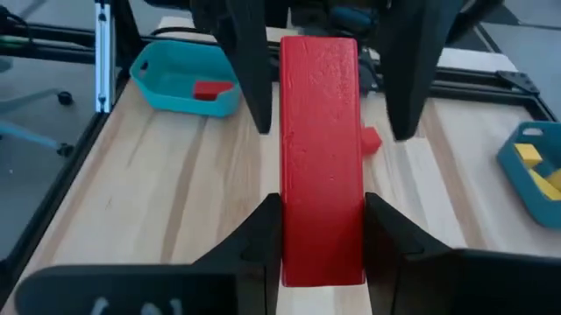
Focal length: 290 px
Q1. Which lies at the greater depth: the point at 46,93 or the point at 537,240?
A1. the point at 46,93

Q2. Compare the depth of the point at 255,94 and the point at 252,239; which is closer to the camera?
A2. It's the point at 252,239.

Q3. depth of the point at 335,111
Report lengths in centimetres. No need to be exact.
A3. 10cm, roughly.

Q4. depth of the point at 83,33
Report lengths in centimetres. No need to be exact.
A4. It's about 52cm away.

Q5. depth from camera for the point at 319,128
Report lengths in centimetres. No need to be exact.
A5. The camera is 10cm from the point at 319,128.

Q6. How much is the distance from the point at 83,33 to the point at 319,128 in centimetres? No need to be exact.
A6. Approximately 61cm.

